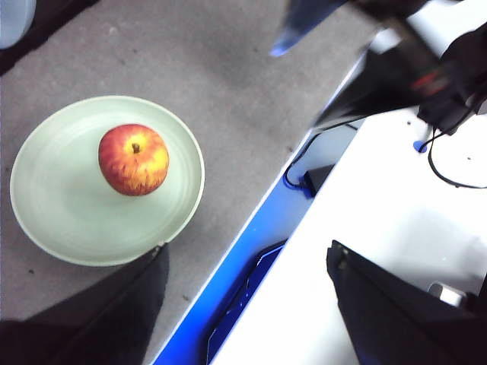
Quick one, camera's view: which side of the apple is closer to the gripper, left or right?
Right

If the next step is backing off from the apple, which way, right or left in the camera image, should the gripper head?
Right

